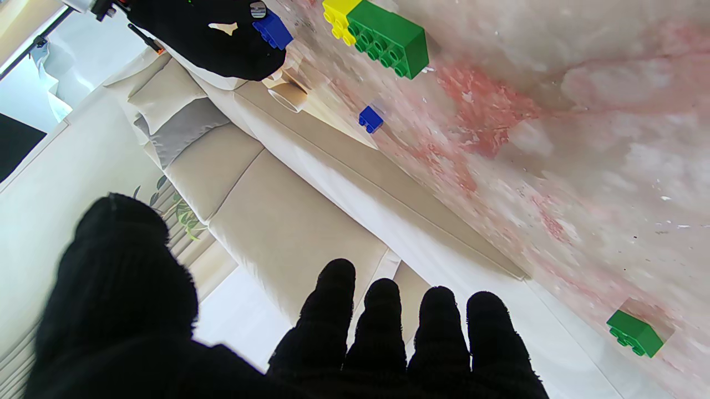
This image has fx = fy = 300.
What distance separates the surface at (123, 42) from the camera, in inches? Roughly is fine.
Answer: 78 inches.
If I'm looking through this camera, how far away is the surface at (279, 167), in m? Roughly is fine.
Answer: It's roughly 0.65 metres from the lens.
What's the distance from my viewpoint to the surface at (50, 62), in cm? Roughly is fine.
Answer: Roughly 203 centimetres.
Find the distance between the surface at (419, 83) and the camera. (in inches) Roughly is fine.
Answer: It's roughly 10 inches from the lens.
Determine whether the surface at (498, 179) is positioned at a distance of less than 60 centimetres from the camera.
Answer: Yes
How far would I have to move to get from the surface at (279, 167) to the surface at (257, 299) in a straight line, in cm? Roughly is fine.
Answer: That's roughly 27 centimetres.
